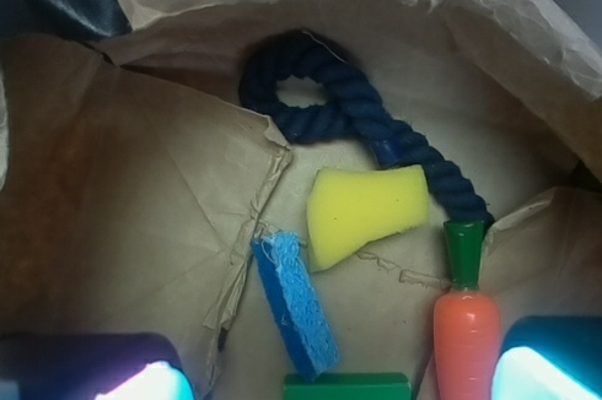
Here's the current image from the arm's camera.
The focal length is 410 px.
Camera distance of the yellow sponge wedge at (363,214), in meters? 0.174 metres
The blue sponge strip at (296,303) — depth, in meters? 0.175 metres
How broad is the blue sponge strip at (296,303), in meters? 0.021 metres
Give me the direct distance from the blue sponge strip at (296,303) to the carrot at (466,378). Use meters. 0.081 metres
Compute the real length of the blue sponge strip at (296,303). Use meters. 0.066 metres
